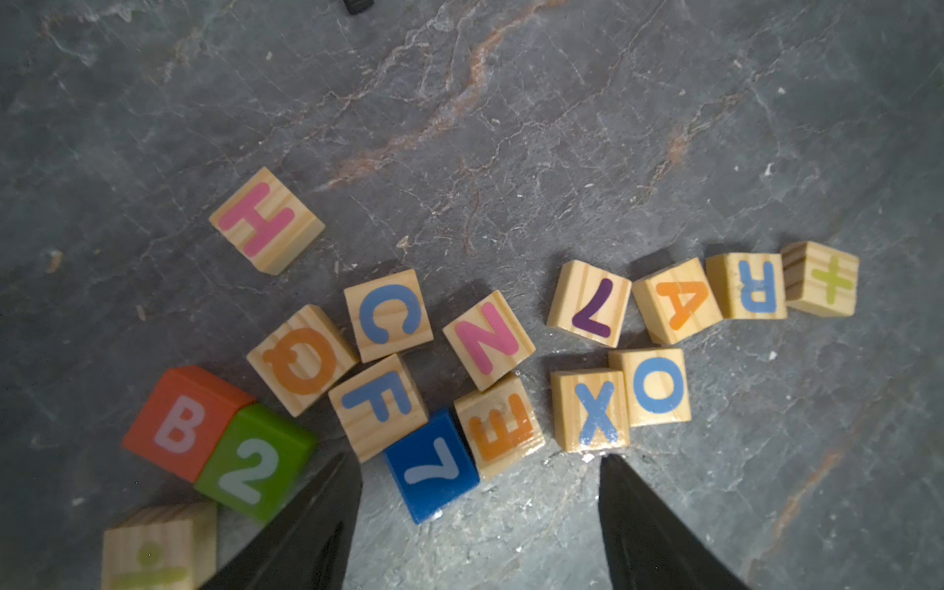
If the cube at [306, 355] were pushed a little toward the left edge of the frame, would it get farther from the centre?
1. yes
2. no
1
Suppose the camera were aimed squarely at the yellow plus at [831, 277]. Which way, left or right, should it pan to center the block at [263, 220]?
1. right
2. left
2
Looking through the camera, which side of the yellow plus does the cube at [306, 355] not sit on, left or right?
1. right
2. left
1
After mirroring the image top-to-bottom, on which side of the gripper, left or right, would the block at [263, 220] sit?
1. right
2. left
2
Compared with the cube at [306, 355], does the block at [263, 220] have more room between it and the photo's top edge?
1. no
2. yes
1
